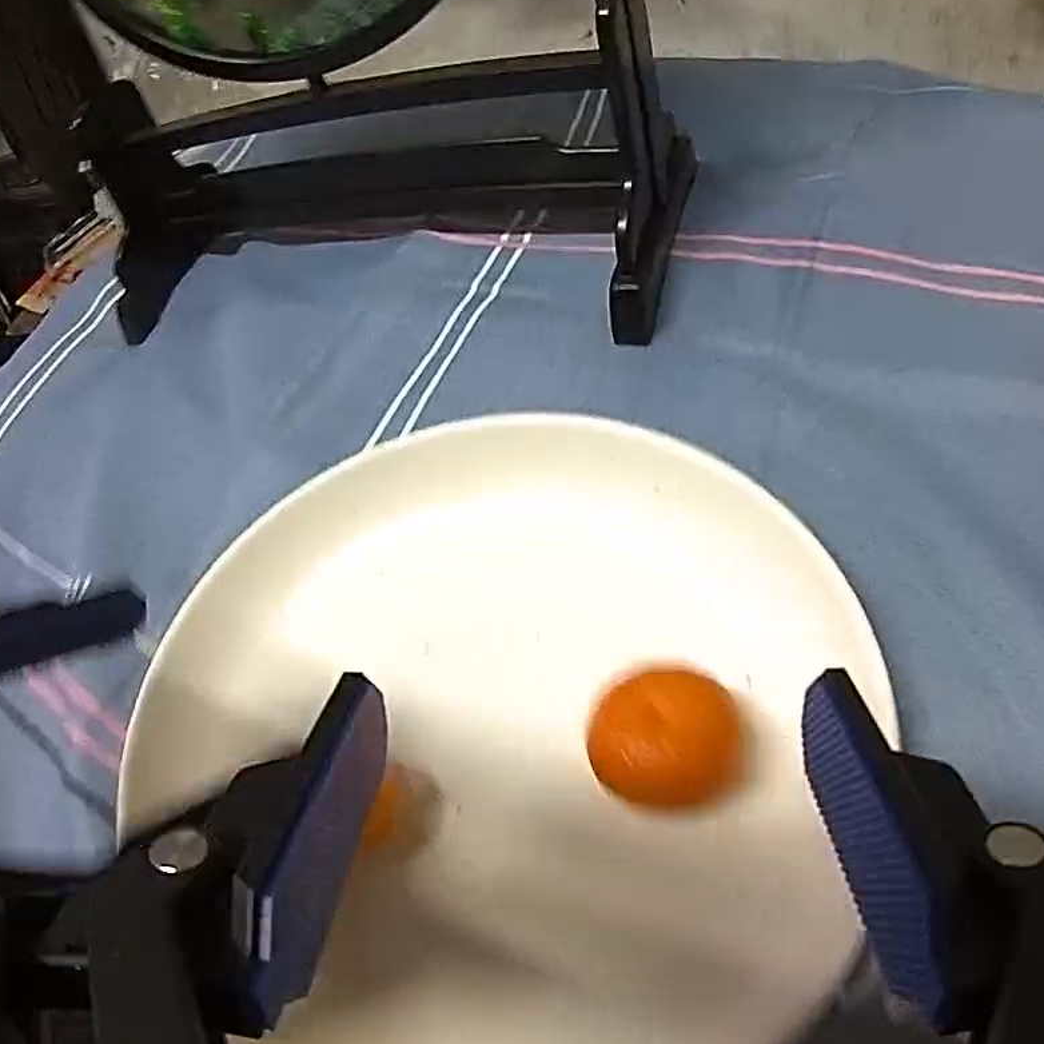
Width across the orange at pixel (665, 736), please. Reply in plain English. The real width of the orange at pixel (665, 736) is roughly 0.043 m.
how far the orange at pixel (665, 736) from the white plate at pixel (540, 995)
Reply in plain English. The distance of the orange at pixel (665, 736) from the white plate at pixel (540, 995) is about 0.089 m.
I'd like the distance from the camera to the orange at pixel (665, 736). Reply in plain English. From where the picture was taken, the orange at pixel (665, 736) is about 0.216 m away.
